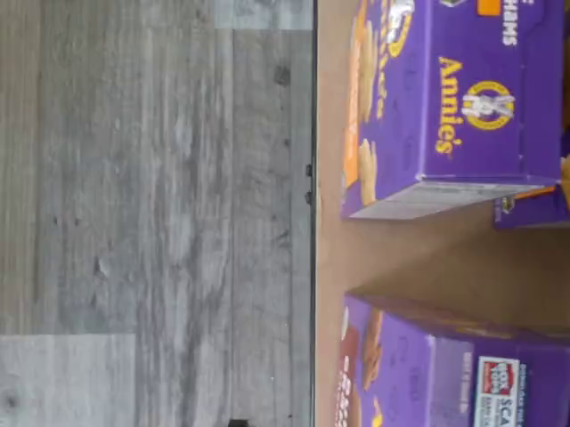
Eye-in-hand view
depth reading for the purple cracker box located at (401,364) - 197 mm
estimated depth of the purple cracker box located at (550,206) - 295 mm
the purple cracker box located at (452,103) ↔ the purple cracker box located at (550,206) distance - 155 mm
